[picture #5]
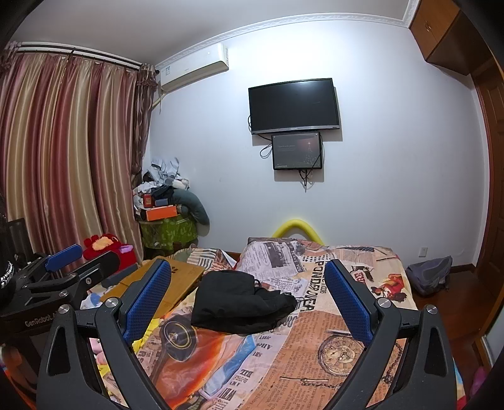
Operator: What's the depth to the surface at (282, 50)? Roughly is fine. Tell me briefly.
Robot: Depth: 1.3 m.
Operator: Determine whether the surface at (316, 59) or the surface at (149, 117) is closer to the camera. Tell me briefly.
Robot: Going with the surface at (316, 59).
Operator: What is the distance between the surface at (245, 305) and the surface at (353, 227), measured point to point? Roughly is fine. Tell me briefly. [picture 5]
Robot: Approximately 1.3 m.
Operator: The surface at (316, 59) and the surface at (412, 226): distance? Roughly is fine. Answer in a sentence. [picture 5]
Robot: It comes to 1.7 m.
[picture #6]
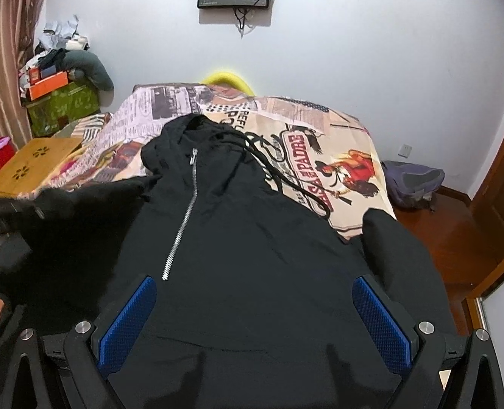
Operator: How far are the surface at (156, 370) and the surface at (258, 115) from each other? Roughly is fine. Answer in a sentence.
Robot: It comes to 0.6 m.
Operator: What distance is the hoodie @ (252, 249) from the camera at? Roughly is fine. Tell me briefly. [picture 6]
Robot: 0.3 m, roughly.
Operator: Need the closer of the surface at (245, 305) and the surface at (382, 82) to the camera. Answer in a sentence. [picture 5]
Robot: The closer one is the surface at (245, 305).
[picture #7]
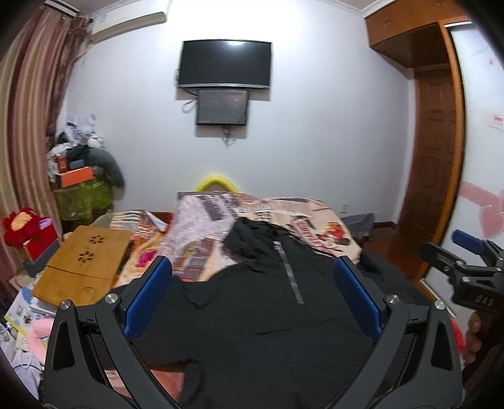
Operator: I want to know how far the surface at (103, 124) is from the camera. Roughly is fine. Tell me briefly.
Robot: Maybe 1.3 m.
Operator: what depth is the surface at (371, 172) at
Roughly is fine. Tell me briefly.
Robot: Around 1.7 m.
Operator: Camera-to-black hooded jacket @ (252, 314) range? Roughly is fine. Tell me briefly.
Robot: Roughly 0.3 m from the viewpoint.
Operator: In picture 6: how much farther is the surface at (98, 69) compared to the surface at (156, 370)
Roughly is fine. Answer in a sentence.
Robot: The surface at (98, 69) is 1.0 m farther back.
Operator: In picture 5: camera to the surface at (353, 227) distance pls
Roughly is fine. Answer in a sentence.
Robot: It's about 1.4 m away.
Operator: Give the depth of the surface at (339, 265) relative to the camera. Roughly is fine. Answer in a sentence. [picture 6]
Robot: It's about 0.3 m away.
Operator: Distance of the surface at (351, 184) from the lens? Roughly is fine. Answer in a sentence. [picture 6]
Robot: The surface at (351, 184) sits about 0.5 m away.
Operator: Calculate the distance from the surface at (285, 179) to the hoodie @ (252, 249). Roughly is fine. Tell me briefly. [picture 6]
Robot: ~0.2 m
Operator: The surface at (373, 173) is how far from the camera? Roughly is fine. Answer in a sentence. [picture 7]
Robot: I'd estimate 1.7 m.
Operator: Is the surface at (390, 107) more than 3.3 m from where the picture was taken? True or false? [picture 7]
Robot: False.
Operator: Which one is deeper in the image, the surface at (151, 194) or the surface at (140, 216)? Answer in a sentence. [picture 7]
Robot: The farther one is the surface at (151, 194).
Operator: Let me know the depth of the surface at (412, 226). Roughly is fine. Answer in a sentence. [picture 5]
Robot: It's roughly 1.2 m from the lens.
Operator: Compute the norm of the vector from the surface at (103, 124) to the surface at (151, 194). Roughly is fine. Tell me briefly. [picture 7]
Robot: About 0.8 m apart.
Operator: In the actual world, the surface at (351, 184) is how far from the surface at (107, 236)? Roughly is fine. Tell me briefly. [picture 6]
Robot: Best guess: 0.5 m.
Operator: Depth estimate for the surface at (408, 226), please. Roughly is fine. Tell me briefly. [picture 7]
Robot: Somewhere near 1.7 m.
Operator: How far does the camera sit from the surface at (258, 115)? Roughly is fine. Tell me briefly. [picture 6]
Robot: Approximately 0.6 m.
